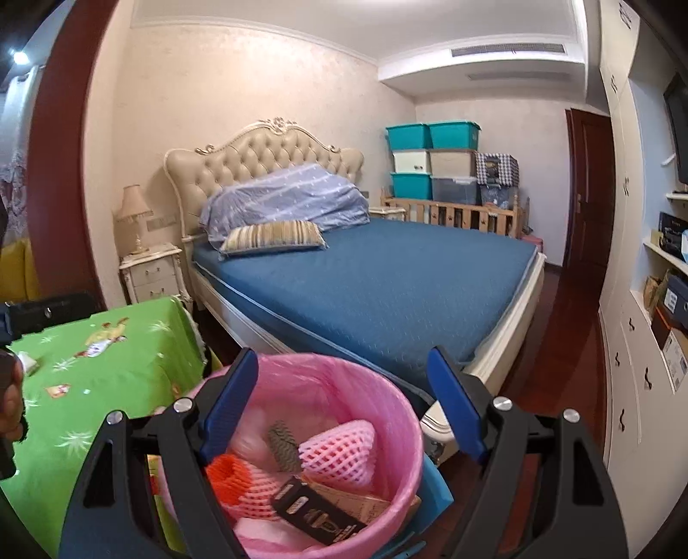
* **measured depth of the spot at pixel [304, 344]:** 0.77 m
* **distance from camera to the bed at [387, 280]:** 0.94 m
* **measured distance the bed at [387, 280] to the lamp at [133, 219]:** 1.85 m
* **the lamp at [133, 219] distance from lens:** 1.47 m
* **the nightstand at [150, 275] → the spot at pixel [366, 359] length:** 1.58 m
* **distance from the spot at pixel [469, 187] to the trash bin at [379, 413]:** 2.88 m
